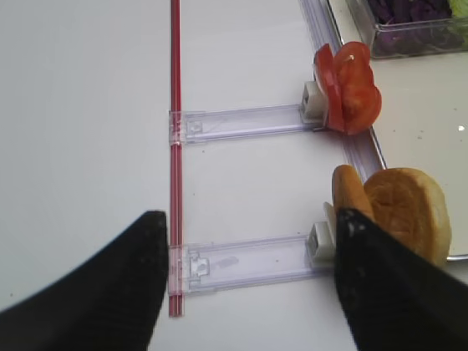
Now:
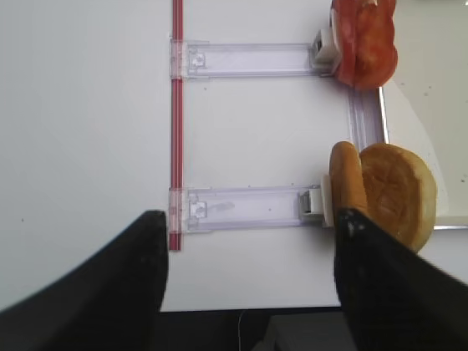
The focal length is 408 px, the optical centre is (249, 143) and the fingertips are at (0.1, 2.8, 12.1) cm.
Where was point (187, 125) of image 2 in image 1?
[186, 185]
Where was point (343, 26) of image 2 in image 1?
[324, 74]
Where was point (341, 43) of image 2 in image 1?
[325, 87]
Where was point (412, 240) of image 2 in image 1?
[431, 254]
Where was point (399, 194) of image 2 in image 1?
[407, 210]
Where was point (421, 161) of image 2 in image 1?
[421, 172]
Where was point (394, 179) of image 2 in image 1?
[399, 197]
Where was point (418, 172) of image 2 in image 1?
[420, 181]
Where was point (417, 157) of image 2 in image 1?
[417, 170]
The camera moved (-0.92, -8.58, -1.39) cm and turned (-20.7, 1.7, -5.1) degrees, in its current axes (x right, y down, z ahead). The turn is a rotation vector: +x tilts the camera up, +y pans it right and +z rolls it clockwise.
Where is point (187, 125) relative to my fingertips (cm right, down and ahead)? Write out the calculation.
Same point in image 1: (186, 185)
Lens distortion: small
With the camera's turn undone = (186, 185) rotated by (20.7, -1.7, 5.1) degrees = (174, 28)
Disparity in y = 28 - 125 = -97 px
Pixels from centre = 28 - 143 = -115 px
Depth = (focal length × move down - pixels from centre × move ahead) / disparity = (408 × (-8.58) - (-115) × (-1.39)) / (-97) = (-3500.64 - 159.85) / (-97) = -3660.49 / (-97) = 37.7 cm
Right of the camera = (x - centre x) × depth / focal length = (187 - 249) × 37.7 / 408 = -5.7 cm
Down from the camera = (y - centre y) × depth / focal length = (125 - 143) × 37.7 / 408 = -1.7 cm
Offset = (right, down, depth) - fingertips = (-5.7, -1.7, 37.7) - (0.1, 2.8, 12.1) = (-5.8, -4.5, 25.6) cm
Would closing now pinch that exact spot? no
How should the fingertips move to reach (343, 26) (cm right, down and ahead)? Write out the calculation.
Same point in image 1: (324, 74)
Lens distortion: small
With the camera's turn undone = (324, 74) rotated by (20.7, -1.7, 5.1) degrees = (335, -86)
Disparity in y = -86 - 26 = -112 px
Pixels from centre = -86 - 143 = -229 px
Depth = (focal length × move down - pixels from centre × move ahead) / disparity = (408 × (-8.58) - (-229) × (-1.39)) / (-112) = (-3500.64 - 318.31) / (-112) = -3818.95 / (-112) = 34.1 cm
Right of the camera = (x - centre x) × depth / focal length = (343 - 249) × 34.1 / 408 = 7.9 cm
Down from the camera = (y - centre y) × depth / focal length = (26 - 143) × 34.1 / 408 = -9.8 cm
Offset = (right, down, depth) - fingertips = (7.9, -9.8, 34.1) - (0.1, 2.8, 12.1) = (7.8, -12.6, 22.0) cm
Would closing now pinch that exact spot? no
